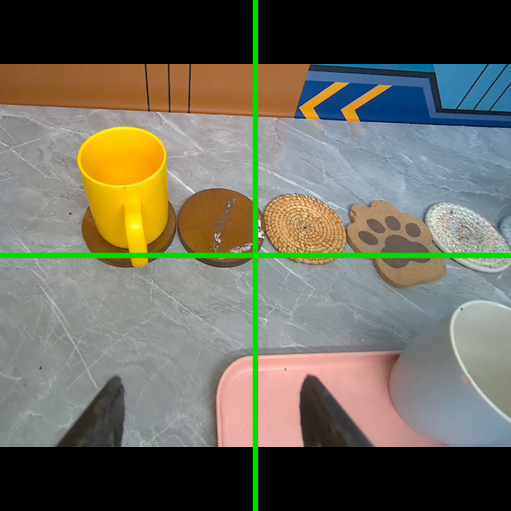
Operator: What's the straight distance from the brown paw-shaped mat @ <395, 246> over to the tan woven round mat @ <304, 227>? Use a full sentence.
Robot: The estimated distance from the tan woven round mat @ <304, 227> to the brown paw-shaped mat @ <395, 246> is 11.5 centimetres.
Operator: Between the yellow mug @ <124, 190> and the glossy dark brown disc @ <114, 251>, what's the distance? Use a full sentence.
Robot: The glossy dark brown disc @ <114, 251> lies at a distance from the yellow mug @ <124, 190> of about 9.7 centimetres.
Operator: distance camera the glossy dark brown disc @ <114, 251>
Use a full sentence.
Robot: The glossy dark brown disc @ <114, 251> appears at a camera distance of 31.8 centimetres.
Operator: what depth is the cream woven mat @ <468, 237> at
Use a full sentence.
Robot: The camera depth at the cream woven mat @ <468, 237> is 44.8 centimetres.
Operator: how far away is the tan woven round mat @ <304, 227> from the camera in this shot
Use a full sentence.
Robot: In this image, the depth of the tan woven round mat @ <304, 227> is roughly 40.1 centimetres.
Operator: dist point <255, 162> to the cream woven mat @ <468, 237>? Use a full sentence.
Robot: The real-world distance between point <255, 162> and the cream woven mat @ <468, 237> is approximately 30.1 centimetres.
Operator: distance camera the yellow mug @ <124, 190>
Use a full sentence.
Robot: The camera is separated from the yellow mug @ <124, 190> by 24.6 centimetres.
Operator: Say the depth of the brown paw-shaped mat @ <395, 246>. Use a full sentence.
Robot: The brown paw-shaped mat @ <395, 246> appears at a camera distance of 41.2 centimetres.
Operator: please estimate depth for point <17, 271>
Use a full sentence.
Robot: Point <17, 271> has a depth from the camera of 29.4 centimetres.
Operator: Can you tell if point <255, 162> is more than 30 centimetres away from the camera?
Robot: Yes
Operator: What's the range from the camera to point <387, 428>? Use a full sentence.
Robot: From the look of it, point <387, 428> is 29.9 centimetres from the camera.
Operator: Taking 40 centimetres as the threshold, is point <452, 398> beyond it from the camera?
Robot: No
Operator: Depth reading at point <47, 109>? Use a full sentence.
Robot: Seen from the camera, point <47, 109> lies at a depth of 43.7 centimetres.
